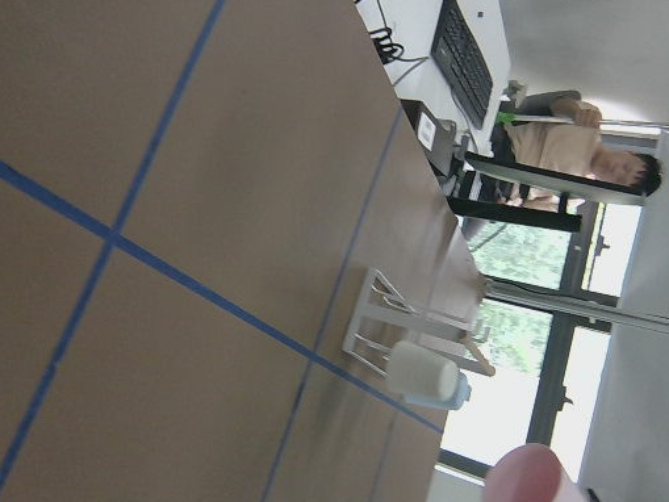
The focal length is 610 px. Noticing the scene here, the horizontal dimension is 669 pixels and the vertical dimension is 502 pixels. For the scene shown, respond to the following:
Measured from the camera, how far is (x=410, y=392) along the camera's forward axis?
33.97 inches

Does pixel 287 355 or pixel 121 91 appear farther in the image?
pixel 287 355

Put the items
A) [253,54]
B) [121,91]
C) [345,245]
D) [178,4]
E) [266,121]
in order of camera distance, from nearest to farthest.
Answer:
[121,91] → [178,4] → [253,54] → [266,121] → [345,245]

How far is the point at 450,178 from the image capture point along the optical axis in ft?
4.51

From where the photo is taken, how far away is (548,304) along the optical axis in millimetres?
1490

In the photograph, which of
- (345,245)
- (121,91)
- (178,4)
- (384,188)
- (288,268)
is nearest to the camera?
(121,91)

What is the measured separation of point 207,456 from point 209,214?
10.33 inches

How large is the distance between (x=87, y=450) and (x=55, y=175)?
0.749 feet

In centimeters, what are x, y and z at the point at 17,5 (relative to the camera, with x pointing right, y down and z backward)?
(-19.7, -15.3, -38.2)

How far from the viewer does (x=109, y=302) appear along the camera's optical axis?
49.7cm

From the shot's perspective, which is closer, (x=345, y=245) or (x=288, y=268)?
(x=288, y=268)

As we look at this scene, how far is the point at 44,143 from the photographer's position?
41.8 cm

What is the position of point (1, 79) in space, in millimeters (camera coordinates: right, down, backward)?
(-207, -107, -383)

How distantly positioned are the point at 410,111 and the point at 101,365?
77.1cm

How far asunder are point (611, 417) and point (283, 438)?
86.37 inches

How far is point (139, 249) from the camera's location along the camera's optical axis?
514 mm

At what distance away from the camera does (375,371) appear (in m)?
1.03

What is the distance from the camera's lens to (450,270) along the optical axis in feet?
4.30

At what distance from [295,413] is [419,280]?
432mm

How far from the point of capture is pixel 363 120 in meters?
0.82

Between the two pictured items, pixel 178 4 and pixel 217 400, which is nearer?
pixel 178 4

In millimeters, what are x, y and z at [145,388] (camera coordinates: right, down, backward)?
(-169, 123, -554)

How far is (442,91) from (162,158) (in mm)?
963
